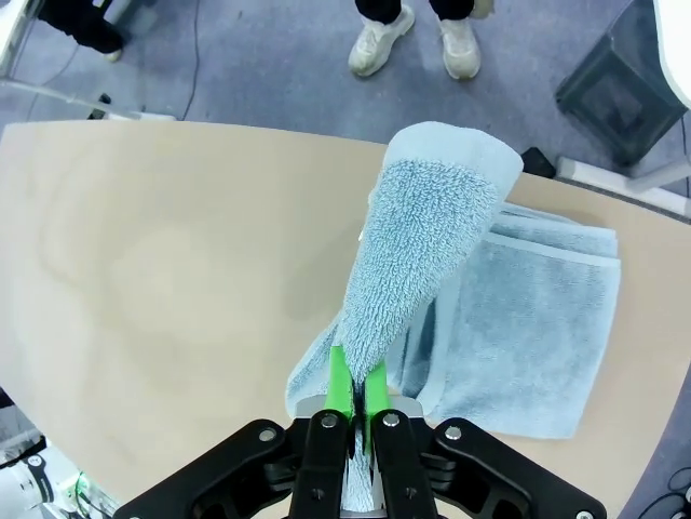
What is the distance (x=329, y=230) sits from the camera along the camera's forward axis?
35.5 cm

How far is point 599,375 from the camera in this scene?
283mm

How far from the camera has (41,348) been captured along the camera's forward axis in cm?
53.1

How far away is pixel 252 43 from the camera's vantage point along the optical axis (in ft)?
4.514

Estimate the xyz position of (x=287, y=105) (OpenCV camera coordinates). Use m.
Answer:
(-0.218, -0.585, 1.335)

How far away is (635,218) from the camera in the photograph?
272 mm

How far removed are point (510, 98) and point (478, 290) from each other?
1065 millimetres

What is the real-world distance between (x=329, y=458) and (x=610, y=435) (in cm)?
33.2

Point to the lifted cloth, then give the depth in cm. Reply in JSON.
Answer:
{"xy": [425, 242], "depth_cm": 13.3}

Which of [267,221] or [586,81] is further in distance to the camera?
[586,81]

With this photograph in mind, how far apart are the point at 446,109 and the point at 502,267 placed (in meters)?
1.032

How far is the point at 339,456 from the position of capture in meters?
0.087

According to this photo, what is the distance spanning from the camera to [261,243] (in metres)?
0.377

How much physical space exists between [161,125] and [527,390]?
47.7 cm

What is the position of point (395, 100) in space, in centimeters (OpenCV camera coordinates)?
(16.0, -55.1, 121.6)

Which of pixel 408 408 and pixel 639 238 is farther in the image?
pixel 639 238

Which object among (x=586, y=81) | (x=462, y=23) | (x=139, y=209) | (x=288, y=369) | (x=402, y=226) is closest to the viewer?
(x=402, y=226)

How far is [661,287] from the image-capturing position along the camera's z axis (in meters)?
0.264
